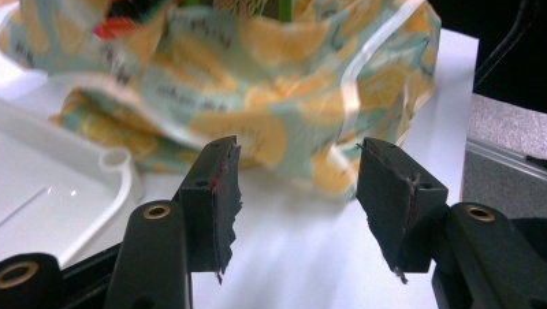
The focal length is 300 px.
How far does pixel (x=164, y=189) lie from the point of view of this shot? 20 cm
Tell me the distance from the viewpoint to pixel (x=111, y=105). 17 cm
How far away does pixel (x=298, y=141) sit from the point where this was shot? 14 cm
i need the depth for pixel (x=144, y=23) 14 cm
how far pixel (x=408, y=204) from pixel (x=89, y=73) 15 cm
